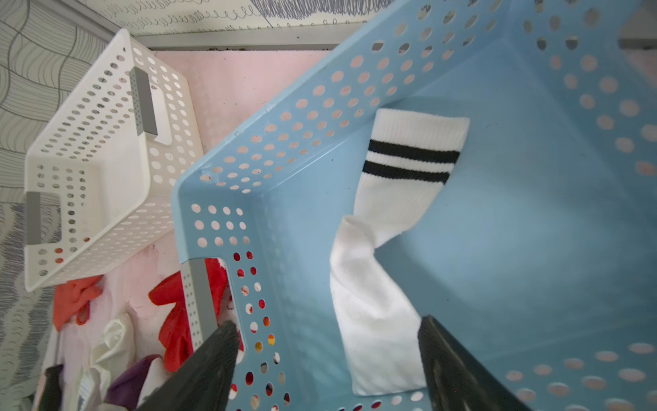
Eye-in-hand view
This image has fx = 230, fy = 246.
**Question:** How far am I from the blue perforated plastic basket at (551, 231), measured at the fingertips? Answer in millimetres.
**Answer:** Looks like 161 millimetres.

